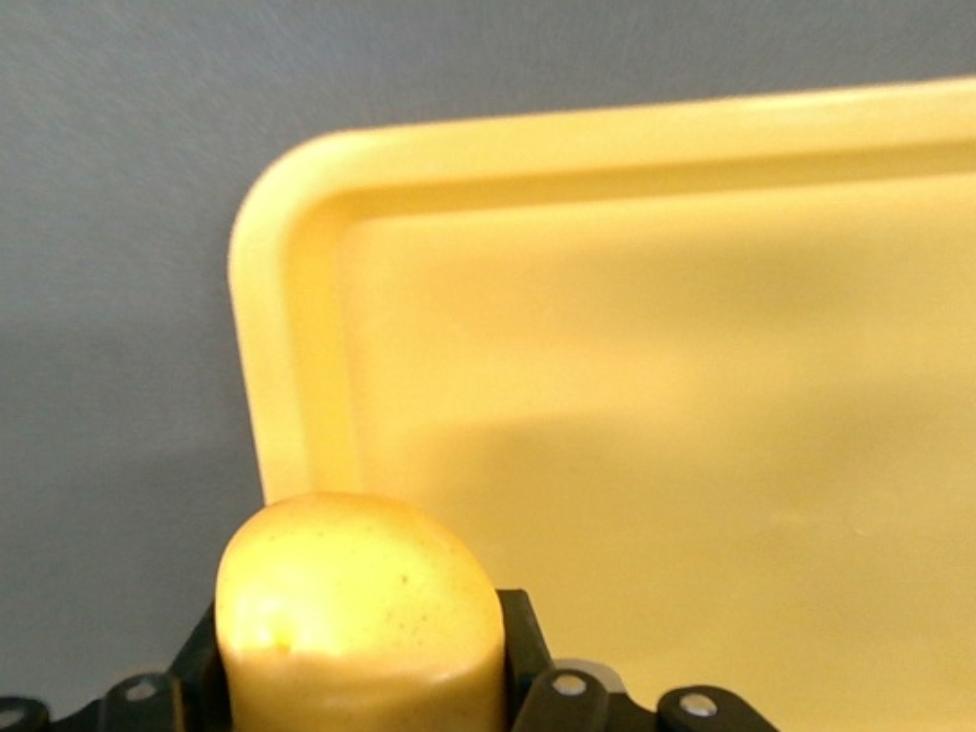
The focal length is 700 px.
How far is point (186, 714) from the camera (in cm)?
11.8
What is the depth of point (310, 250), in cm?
19.8
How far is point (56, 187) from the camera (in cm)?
21.3
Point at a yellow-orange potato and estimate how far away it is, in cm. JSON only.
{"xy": [358, 608], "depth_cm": 11.8}
